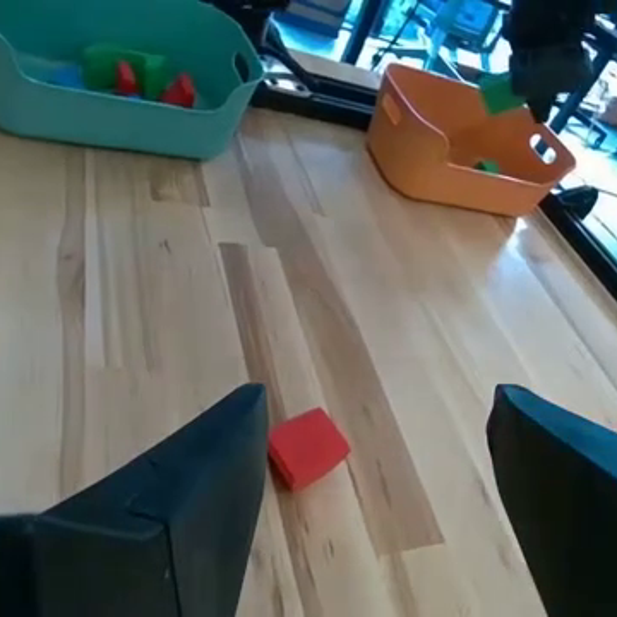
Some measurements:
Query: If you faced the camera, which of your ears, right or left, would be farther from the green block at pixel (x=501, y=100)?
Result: right
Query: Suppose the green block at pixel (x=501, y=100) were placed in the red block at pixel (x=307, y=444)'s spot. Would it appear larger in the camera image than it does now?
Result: yes
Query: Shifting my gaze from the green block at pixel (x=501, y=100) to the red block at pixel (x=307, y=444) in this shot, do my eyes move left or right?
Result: left
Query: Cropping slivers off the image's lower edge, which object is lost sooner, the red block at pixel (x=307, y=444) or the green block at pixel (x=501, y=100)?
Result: the red block
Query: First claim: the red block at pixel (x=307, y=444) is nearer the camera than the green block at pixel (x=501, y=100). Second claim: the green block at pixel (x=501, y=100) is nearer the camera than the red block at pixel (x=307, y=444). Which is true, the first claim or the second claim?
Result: the first claim
